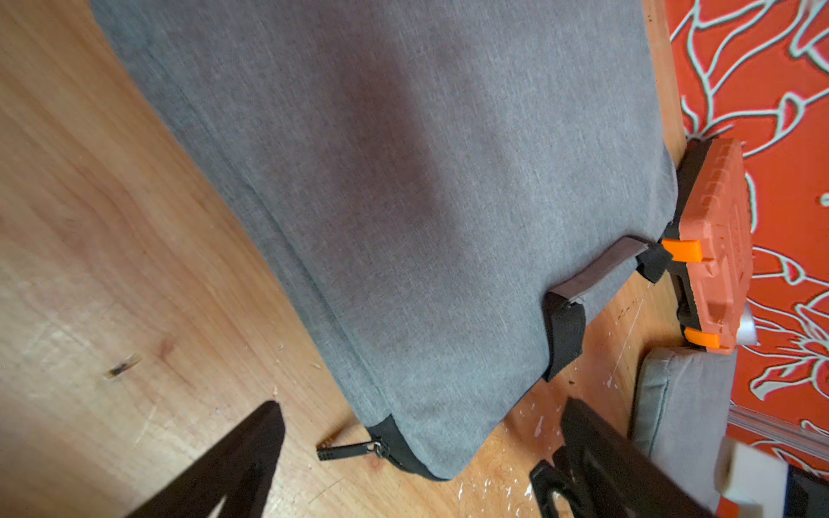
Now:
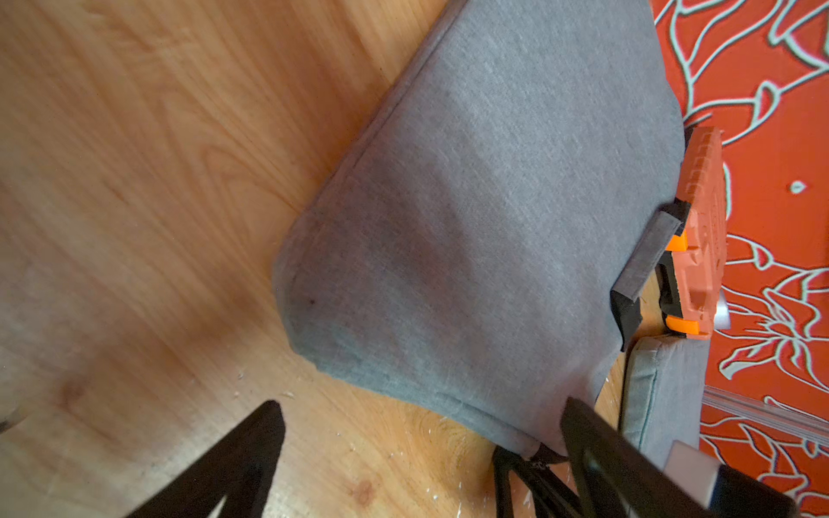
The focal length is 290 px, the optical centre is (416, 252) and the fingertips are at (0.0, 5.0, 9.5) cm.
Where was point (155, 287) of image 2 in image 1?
[223, 273]
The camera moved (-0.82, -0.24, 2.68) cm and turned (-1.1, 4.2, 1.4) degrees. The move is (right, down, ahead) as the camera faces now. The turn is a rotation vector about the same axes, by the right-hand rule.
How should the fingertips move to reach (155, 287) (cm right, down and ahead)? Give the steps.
Match in image 1: (223, 273)
Lens distortion: small
Without the rotation = (223, 273) rotated by (1.1, -4.2, -1.4) degrees = (192, 274)
Parallax in x = 192 - 155 = 37 px
Pixels from centre = 192 - 416 = -224 px
Depth = (focal length × move right - pixels from centre × move ahead) / parallax = (290 × (-0.82) - (-224) × 2.68) / 37 = (-237.8 - (-600.32)) / 37 = 362.52 / 37 = 9.8 cm
Right of the camera = (x - centre x) × depth / focal length = (155 - 416) × 9.8 / 290 = -8.8 cm
Down from the camera = (y - centre y) × depth / focal length = (287 - 252) × 9.8 / 290 = 1.2 cm
From the fingertips = (right, down, depth) - fingertips = (-8.8, 1.2, 9.8) - (0.0, 5.0, 9.5) = (-8.8, -3.8, 0.3) cm
Would closing now pinch that exact spot? no
